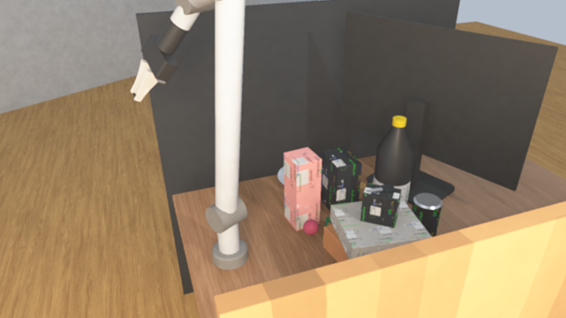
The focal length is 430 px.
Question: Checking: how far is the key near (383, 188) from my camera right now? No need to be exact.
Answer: 83cm

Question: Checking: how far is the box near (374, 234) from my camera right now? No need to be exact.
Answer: 82cm

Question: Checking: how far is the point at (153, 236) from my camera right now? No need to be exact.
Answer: 216cm

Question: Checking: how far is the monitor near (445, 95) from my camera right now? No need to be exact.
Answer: 111cm

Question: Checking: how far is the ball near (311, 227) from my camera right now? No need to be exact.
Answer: 108cm

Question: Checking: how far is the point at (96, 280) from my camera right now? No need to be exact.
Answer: 190cm

